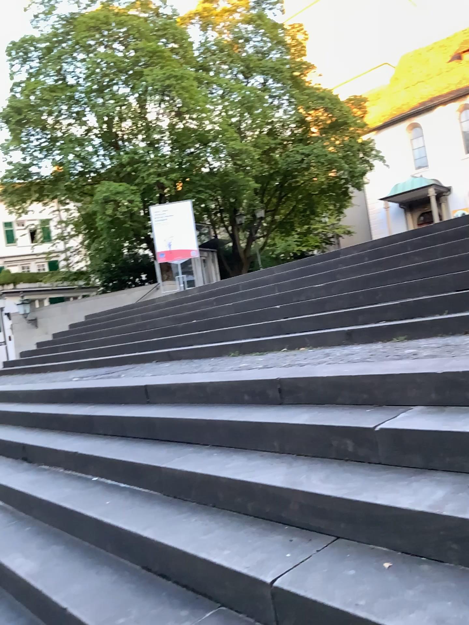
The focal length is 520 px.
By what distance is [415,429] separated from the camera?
186 cm

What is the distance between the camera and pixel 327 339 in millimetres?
4445

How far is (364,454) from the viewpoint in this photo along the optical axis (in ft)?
6.61

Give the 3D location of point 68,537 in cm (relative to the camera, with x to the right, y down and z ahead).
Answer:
(-82, 115, 257)

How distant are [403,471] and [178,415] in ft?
5.11

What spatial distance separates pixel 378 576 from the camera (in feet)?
4.76

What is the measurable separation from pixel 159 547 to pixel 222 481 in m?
0.36

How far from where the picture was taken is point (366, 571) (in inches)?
58.5

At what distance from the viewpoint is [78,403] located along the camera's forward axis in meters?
4.27

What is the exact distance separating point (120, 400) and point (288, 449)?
1.95 meters

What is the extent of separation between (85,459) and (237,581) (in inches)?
73.8

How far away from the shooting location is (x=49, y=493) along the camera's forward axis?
2.93m

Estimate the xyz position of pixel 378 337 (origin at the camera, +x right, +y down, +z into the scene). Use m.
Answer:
(1.07, 0.23, 3.84)

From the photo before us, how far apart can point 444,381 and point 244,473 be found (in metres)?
0.89

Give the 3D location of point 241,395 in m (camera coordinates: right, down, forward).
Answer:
(0.05, 0.51, 2.96)

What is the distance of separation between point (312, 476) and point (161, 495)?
0.91 meters

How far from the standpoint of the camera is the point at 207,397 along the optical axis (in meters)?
3.17

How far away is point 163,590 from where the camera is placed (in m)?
1.87

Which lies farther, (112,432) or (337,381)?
(112,432)
